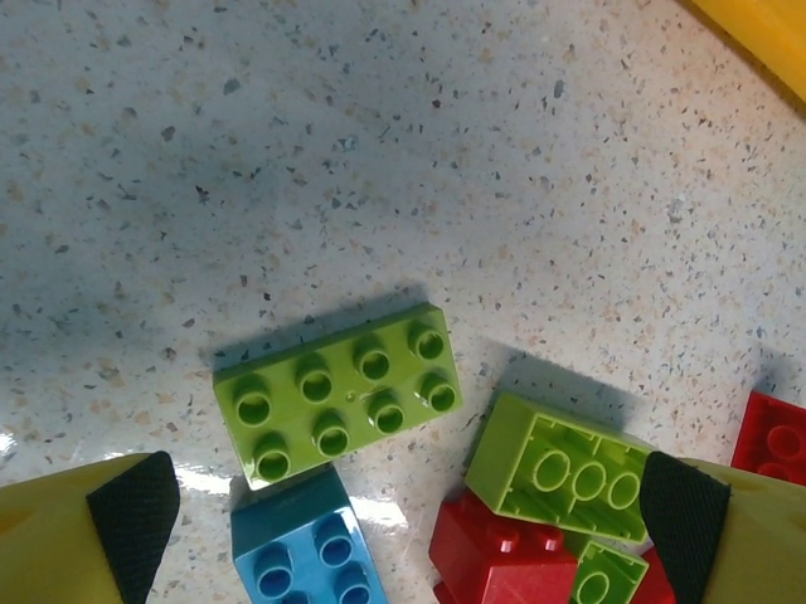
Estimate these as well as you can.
Should the camera swing right or left to carry the upturned green brick located at (x=561, y=472) away from the centre of the view?
a. right b. left
b
If the blue brick located at (x=302, y=554) is struck on the side facing away from the upturned green brick located at (x=561, y=472), which way does it get knocked from the camera's view, left or right?
a. right b. left
a
